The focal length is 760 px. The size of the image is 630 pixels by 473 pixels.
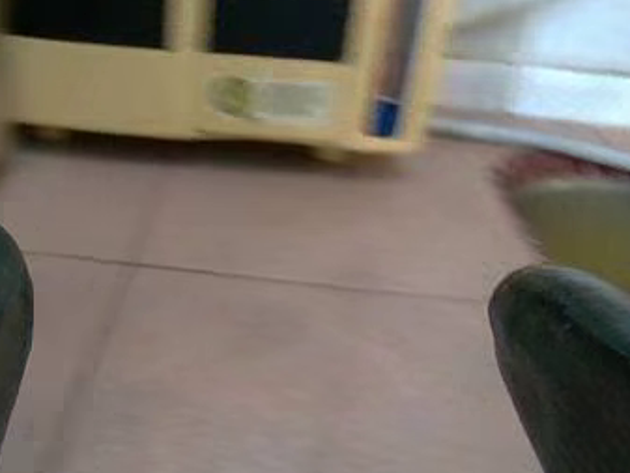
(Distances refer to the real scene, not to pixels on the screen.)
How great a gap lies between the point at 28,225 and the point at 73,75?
82 mm

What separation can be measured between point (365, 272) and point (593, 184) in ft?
0.761

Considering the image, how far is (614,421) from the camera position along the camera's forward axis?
79 millimetres

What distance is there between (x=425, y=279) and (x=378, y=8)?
0.128m

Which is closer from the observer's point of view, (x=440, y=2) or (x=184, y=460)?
(x=184, y=460)

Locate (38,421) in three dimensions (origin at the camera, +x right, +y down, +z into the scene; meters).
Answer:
(-0.083, 0.055, 0.215)

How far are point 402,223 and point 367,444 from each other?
159 millimetres

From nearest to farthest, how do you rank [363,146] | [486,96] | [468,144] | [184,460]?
[184,460]
[363,146]
[468,144]
[486,96]

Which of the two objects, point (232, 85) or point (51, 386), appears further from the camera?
point (232, 85)

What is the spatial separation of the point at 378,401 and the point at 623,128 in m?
0.396

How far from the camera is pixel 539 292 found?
9.7 centimetres

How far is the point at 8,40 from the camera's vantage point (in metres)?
0.342

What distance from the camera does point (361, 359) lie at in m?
0.269

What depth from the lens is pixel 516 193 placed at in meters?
0.463

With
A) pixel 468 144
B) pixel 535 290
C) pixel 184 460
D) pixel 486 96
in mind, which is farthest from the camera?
pixel 486 96

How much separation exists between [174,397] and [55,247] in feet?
0.343

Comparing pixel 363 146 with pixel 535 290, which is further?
pixel 363 146

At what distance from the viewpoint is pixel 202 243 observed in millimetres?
324

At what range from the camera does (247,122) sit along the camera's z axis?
0.372m

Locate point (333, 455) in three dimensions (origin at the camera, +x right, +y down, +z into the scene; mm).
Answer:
(5, 65, 224)

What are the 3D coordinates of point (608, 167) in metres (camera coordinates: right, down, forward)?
(0.182, -0.043, 0.501)

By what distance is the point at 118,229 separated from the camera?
324mm

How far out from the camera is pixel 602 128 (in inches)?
22.14
